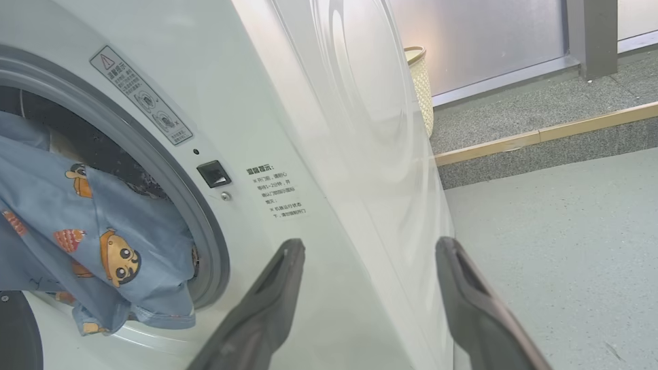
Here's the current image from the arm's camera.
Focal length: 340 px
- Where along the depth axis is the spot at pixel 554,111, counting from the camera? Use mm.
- 740 millimeters
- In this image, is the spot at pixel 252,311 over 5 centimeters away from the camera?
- yes
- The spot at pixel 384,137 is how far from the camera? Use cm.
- 36.3 centimeters
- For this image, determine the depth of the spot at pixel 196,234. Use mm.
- 319 millimeters
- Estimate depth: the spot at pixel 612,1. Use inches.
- 27.7 inches
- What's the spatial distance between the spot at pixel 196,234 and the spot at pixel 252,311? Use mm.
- 259 millimeters
